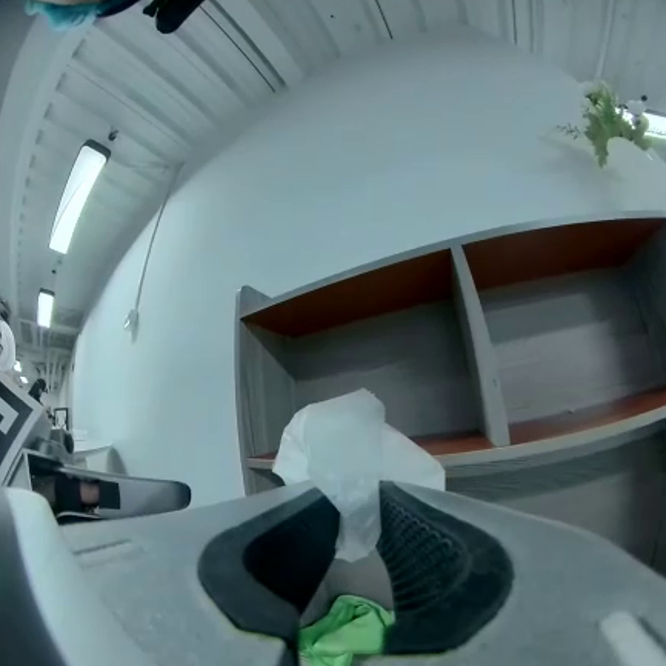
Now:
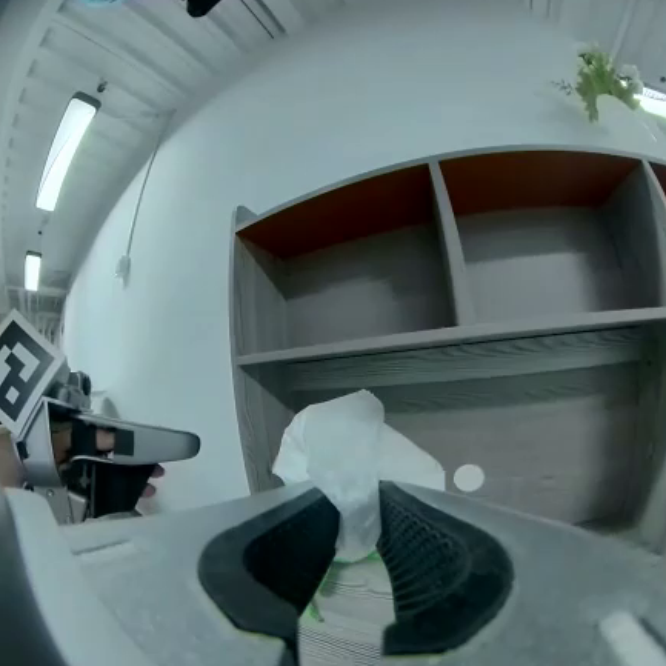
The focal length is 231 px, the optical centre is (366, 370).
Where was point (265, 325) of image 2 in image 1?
[274, 413]
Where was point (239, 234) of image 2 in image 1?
[244, 320]
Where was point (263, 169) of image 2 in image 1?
[269, 233]
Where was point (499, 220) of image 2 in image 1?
[520, 292]
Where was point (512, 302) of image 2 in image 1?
[539, 383]
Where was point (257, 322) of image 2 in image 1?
[268, 411]
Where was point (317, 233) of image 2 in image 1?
[328, 313]
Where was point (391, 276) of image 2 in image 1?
[409, 358]
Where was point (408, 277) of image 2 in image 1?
[427, 360]
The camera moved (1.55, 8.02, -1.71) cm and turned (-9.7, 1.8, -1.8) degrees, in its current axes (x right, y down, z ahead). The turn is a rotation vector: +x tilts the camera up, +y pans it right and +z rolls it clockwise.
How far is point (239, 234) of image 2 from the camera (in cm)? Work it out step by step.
Match in image 1: (244, 320)
Lens distortion: too large to triangulate
Depth: about 31.0 cm
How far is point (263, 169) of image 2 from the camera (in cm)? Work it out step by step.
Match in image 1: (269, 233)
Lens distortion: too large to triangulate
Depth: about 45.1 cm
